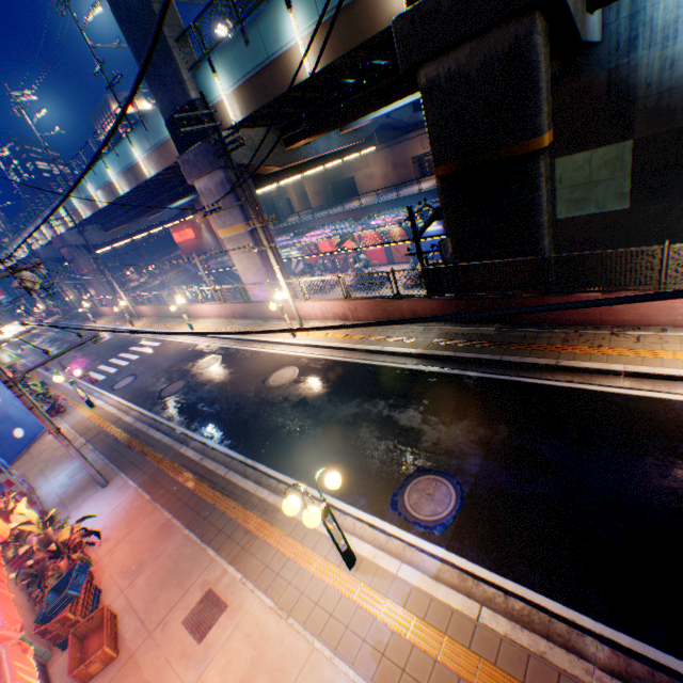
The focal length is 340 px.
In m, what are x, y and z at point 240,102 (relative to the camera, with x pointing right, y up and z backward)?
(-4.53, 10.72, -15.34)

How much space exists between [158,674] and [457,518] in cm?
583

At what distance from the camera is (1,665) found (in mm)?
3094

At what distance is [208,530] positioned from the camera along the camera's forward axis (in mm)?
8008

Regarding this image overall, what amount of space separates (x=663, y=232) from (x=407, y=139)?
144 feet

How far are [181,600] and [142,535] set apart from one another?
259 centimetres

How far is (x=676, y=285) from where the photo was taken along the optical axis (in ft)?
28.1

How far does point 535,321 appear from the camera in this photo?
35.1 ft

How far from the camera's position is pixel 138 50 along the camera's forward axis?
16188 mm

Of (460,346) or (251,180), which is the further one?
(251,180)

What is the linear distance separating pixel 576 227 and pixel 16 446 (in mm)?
28496

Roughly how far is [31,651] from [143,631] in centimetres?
393

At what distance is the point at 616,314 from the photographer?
9312mm

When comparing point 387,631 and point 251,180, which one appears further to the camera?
point 251,180

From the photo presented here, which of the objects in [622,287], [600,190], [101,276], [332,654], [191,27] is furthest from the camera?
[101,276]

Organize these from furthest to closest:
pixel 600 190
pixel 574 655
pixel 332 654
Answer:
pixel 600 190 > pixel 332 654 > pixel 574 655

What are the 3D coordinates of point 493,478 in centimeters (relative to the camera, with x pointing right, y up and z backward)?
(315, -284, -706)

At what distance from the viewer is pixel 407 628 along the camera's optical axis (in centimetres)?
520

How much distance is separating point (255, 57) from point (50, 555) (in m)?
17.4

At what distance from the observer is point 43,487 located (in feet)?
39.3

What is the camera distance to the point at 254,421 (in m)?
11.6

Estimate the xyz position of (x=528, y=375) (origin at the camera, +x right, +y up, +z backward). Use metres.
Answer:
(5.09, -0.91, -9.28)

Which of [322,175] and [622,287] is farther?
[322,175]
